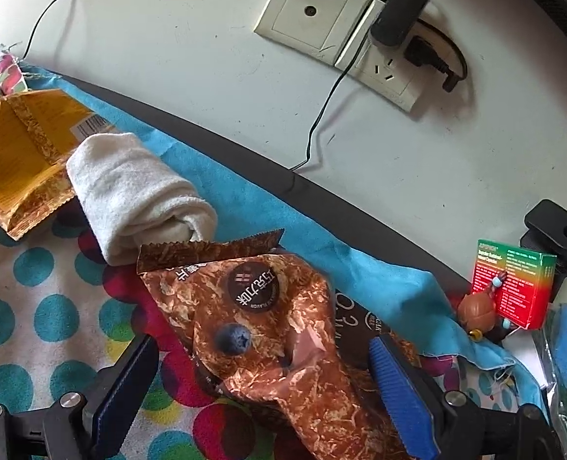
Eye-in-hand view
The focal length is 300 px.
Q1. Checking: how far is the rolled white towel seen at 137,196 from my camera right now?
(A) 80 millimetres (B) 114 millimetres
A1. B

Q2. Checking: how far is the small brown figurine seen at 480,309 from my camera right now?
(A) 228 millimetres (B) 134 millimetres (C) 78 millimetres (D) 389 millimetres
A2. A

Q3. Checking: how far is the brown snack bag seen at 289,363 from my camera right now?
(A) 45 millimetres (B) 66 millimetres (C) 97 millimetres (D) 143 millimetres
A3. C

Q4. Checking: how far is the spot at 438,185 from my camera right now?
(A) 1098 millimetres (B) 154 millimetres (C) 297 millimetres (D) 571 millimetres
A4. C

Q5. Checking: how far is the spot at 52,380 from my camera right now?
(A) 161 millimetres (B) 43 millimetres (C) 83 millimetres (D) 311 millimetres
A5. C

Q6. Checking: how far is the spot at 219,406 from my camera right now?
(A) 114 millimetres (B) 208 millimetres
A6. A

